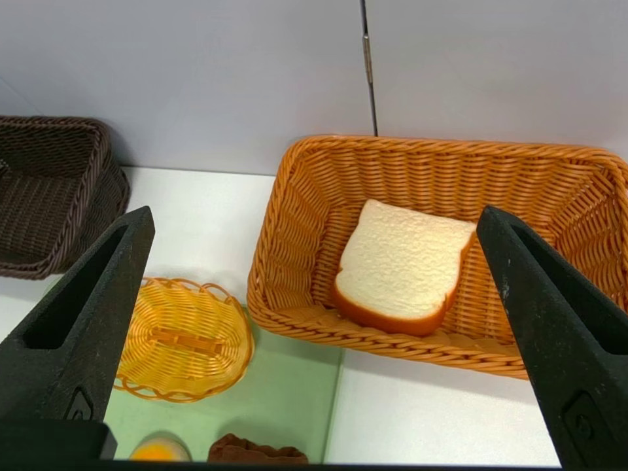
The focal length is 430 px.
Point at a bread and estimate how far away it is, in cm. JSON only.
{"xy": [405, 261], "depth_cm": 37.7}
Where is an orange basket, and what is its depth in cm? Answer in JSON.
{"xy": [443, 353], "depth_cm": 31.4}
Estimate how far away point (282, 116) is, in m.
0.412
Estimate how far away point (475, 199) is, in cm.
41.0
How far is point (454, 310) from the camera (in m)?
0.398
